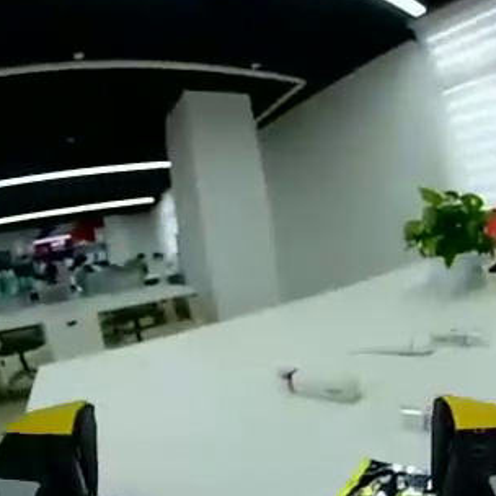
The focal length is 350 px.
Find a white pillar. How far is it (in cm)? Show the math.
Pixel: (229, 263)
Edges: (177, 208), (268, 198)
Size in pixels = sqrt((268 - 177)**2 + (208 - 198)**2) = 92 px
Real size ~ 83.5 cm
Depth = focal length * real size / size in pixels = 350 * 83.5 / 92 = 317.7 cm
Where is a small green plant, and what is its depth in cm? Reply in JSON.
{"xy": [449, 230], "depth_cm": 105.1}
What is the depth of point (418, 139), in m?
2.507
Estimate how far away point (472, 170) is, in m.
2.175
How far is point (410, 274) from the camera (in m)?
1.494
